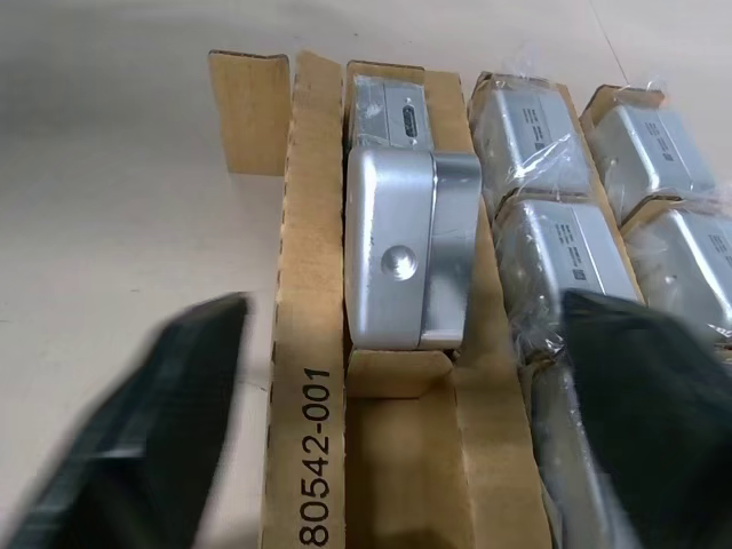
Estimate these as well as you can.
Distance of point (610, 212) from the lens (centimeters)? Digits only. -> 14.5
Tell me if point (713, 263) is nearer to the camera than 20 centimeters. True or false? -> true
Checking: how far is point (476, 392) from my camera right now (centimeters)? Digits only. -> 10.6
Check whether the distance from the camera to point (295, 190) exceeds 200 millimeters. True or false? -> false
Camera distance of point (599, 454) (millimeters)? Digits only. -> 75
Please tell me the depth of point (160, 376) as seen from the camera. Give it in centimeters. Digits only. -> 6.5
